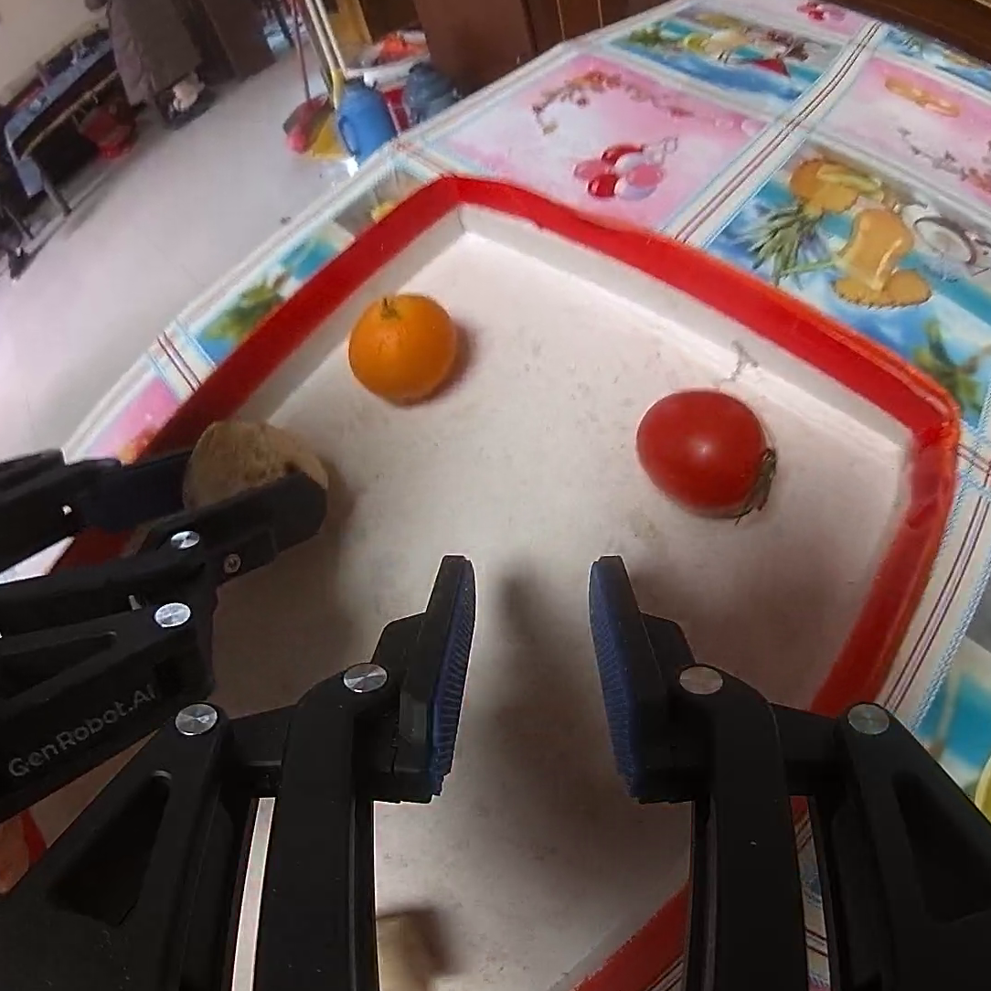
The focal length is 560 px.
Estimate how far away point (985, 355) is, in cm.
15.7
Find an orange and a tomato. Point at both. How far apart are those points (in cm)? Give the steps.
Orange: pixel (404, 338), depth ≈ 16.3 cm
Tomato: pixel (704, 449), depth ≈ 12.9 cm
Gap across the image ≈ 8.4 cm
Depth gap = 16.3 − 12.9 = 3.4 cm
Total distance = √(gap across the image² + depth gap²) = √(8.4² + 3.4²) = 9.1 cm
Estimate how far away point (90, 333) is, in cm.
157.1
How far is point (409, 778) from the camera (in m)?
0.065
